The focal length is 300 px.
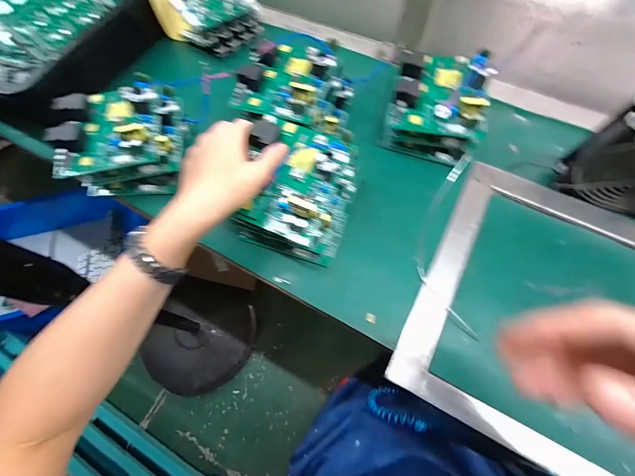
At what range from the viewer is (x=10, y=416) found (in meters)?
0.213

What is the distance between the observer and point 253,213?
31.4 cm

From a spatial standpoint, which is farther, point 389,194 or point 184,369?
point 184,369

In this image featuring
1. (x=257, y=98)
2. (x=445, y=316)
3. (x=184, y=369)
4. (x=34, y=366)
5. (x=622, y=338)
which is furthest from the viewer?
(x=184, y=369)

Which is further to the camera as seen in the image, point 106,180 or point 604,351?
point 106,180

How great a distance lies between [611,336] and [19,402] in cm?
37.0

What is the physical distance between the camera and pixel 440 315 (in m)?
0.314

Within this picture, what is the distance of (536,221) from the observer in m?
0.364

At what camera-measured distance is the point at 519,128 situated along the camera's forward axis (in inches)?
16.36

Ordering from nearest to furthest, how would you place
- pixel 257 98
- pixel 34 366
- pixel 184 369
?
1. pixel 34 366
2. pixel 257 98
3. pixel 184 369

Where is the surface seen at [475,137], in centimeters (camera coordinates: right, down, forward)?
(18.4, -11.7, 34.5)

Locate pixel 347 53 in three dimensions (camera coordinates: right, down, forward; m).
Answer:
(0.044, -0.275, 0.441)

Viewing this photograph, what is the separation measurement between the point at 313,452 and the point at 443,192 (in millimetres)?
391

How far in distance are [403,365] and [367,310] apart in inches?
2.52

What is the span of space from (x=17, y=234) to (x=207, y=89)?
135.1 centimetres

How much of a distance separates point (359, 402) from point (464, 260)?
11.13 inches

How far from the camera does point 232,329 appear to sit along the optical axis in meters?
1.037

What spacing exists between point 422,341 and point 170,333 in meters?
0.971

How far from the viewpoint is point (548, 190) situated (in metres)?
0.376

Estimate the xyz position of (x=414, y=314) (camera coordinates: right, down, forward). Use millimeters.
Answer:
(103, 82, 315)

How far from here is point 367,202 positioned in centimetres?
37.7

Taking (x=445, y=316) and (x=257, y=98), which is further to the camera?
(x=257, y=98)

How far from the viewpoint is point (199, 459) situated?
91.0cm
